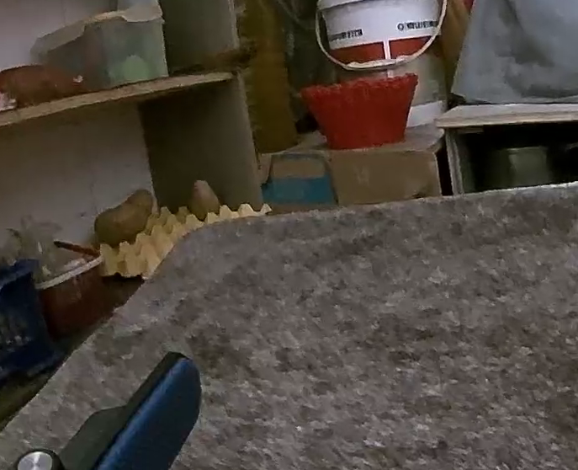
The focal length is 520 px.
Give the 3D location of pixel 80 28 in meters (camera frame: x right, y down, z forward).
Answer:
(-0.339, -0.307, 0.719)

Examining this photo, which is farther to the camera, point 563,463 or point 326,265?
point 326,265

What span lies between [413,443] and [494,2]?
1005 millimetres

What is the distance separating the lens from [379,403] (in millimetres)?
275

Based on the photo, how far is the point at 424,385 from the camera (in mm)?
281

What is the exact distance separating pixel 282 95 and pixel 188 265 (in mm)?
689

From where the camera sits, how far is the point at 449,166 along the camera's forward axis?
95.7 cm

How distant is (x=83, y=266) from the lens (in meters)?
0.67

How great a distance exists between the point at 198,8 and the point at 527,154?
0.71m

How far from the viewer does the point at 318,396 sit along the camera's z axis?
0.968ft

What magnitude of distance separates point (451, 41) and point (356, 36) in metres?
0.24

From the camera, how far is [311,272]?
47.6 cm

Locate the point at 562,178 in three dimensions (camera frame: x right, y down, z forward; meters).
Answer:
(0.572, -0.118, 0.984)

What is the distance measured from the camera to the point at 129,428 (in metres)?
0.09

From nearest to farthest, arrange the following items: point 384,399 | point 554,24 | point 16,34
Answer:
1. point 384,399
2. point 16,34
3. point 554,24

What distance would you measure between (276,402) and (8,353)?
0.41m

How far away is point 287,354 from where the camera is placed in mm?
350

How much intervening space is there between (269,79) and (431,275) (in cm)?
80.2

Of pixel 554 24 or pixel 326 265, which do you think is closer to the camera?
pixel 326 265

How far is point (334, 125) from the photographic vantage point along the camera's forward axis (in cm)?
98.3

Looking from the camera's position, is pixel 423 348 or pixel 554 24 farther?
pixel 554 24

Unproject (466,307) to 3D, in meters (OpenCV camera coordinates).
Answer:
(0.126, 0.053, 0.355)

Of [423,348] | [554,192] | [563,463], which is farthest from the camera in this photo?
[554,192]
